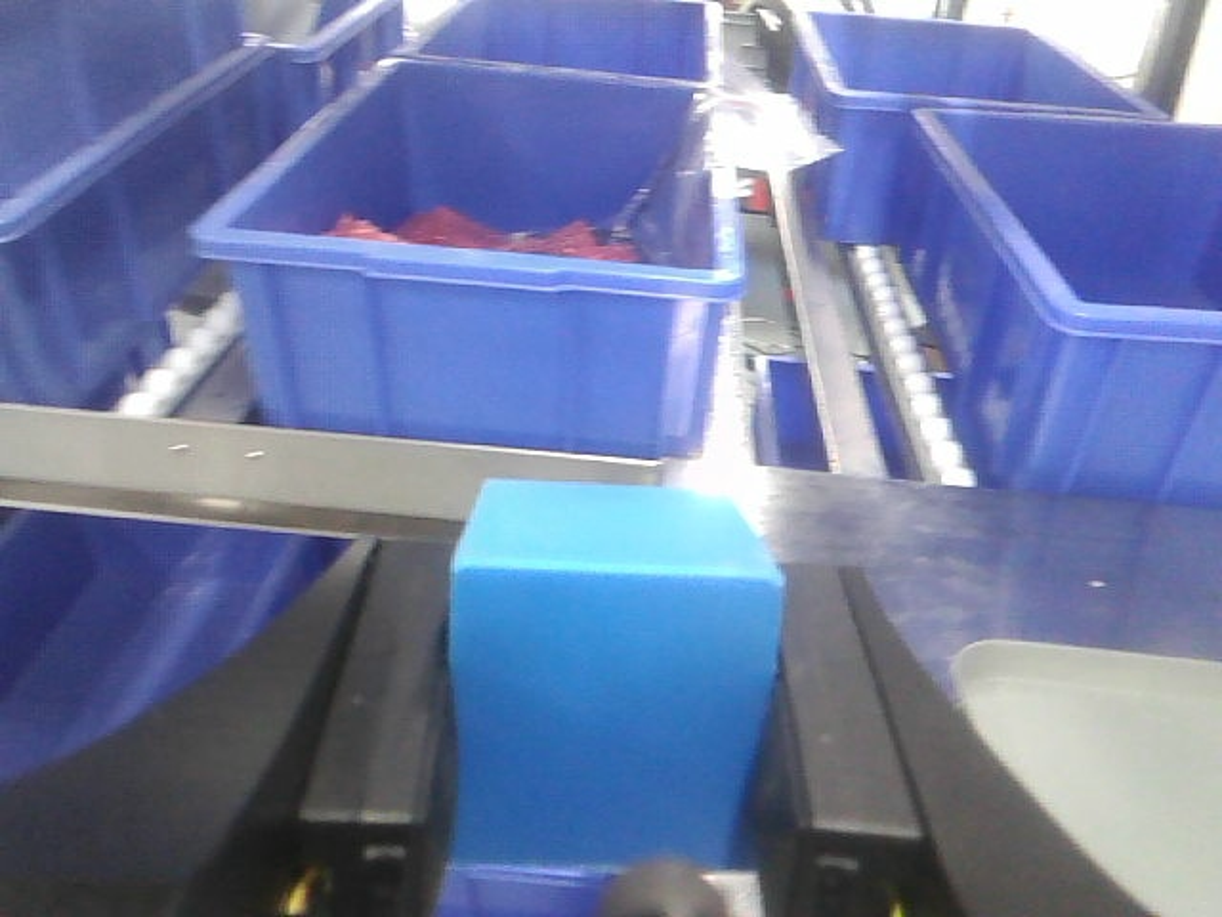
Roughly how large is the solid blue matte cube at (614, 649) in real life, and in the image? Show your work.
Real span ≈ 4.6 cm
Edges: (605, 864), (622, 486)
Apparent span = sqrt((622 - 605)^2 + (864 - 486)^2) = 378 px
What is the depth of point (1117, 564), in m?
0.574
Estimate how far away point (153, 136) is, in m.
0.765
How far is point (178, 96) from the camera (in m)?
0.806
